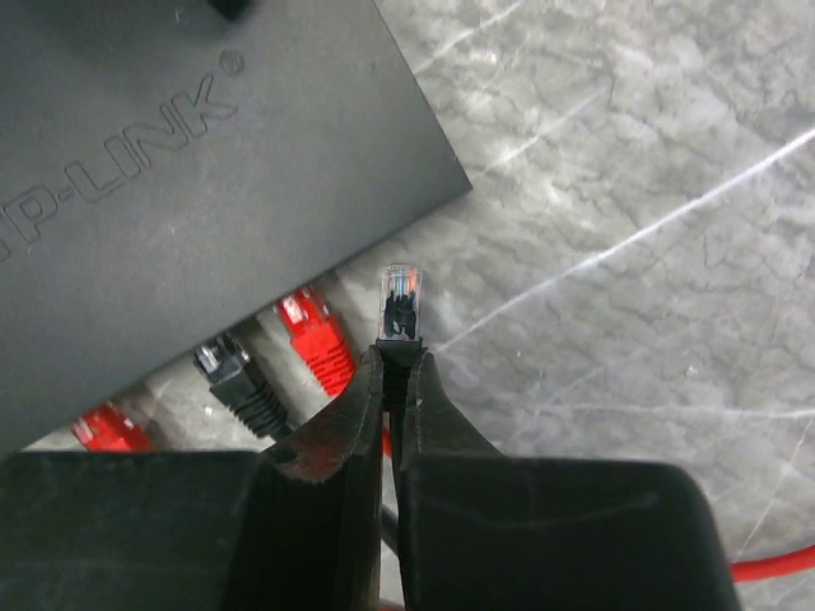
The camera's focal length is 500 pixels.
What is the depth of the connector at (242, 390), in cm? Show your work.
Actual size ≈ 1.4 cm
Opposite edges: (222, 404), (264, 377)
Apparent size = √((264 − 222)² + (404 − 377)²) = 50 px
Distance from the camera = focal length × actual size ÷ apparent size = 500 × 1.4 ÷ 50 = 14.0 cm
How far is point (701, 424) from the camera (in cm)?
16.4
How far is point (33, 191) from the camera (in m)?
0.122
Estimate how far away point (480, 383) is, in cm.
16.1
